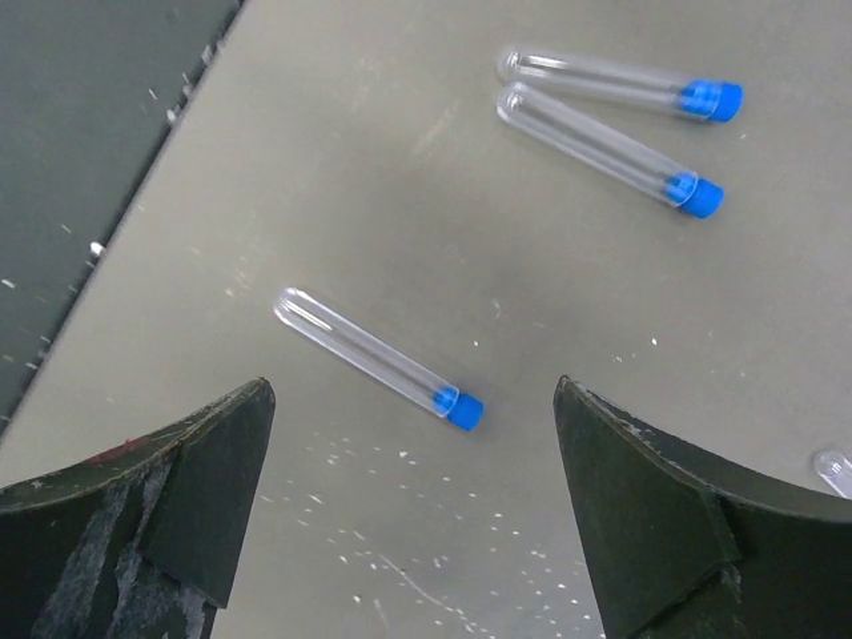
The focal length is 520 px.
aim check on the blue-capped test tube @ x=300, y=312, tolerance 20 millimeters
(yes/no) No
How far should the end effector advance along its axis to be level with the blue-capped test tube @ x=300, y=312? 47 millimeters
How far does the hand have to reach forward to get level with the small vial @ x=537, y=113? 91 millimeters
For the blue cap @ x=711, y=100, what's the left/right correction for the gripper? 101 millimeters right
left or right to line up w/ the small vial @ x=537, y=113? Right
